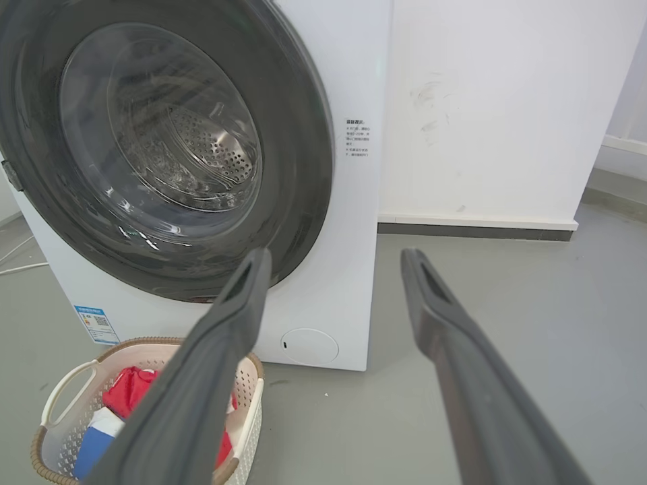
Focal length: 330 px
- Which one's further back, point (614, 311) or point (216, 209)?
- Point (614, 311).
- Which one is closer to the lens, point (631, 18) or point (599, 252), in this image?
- Point (631, 18).
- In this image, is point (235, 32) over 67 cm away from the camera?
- No.
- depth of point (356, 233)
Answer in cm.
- 49.2 cm.
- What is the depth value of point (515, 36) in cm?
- 82.2 cm.
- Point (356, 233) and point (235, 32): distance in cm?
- 29.1 cm.
